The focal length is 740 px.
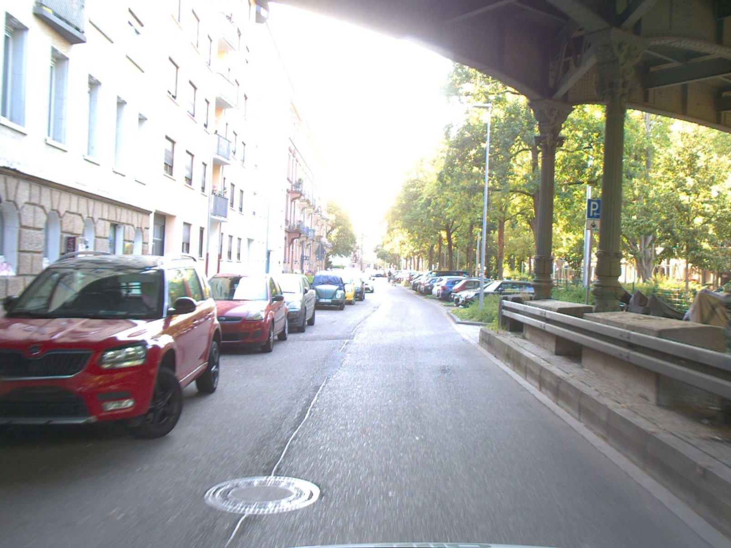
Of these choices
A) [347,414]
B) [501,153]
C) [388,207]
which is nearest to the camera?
[347,414]

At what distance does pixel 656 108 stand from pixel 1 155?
13.7 meters

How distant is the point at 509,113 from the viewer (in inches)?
1041

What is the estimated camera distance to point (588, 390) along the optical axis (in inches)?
311

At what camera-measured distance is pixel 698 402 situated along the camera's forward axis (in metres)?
6.79

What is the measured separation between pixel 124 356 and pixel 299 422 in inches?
77.8

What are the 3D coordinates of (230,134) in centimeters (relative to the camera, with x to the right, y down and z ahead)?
(-711, -699, 3919)

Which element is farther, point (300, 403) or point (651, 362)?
point (300, 403)

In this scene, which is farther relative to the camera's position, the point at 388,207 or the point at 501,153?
the point at 388,207

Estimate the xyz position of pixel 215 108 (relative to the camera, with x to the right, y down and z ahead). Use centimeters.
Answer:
(-729, -770, 3628)

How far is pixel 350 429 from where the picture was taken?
7.31m

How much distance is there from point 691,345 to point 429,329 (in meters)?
14.3

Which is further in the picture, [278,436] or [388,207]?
[388,207]

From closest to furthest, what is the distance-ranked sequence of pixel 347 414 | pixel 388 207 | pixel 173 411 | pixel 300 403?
1. pixel 173 411
2. pixel 347 414
3. pixel 300 403
4. pixel 388 207

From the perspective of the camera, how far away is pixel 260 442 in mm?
6768

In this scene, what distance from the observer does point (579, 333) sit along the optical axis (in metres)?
9.61

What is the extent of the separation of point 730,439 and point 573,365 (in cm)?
436

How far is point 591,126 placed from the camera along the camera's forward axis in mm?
26750

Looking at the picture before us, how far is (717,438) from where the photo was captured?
5.51 metres

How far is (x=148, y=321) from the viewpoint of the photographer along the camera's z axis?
23.3 feet

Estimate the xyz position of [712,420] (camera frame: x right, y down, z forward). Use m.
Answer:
(3.00, 1.21, 6.27)

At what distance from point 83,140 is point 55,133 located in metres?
1.04

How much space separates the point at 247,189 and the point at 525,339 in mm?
34850
